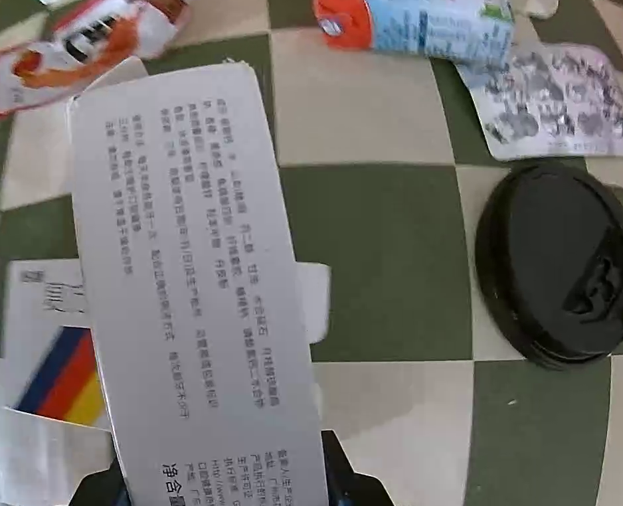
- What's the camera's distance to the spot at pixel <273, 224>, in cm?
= 8.8
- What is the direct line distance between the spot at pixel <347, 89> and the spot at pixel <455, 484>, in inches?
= 9.7
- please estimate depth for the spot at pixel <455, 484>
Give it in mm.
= 193
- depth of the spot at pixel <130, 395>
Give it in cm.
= 7.8
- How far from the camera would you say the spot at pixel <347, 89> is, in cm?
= 25.5
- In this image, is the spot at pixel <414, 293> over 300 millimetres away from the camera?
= no
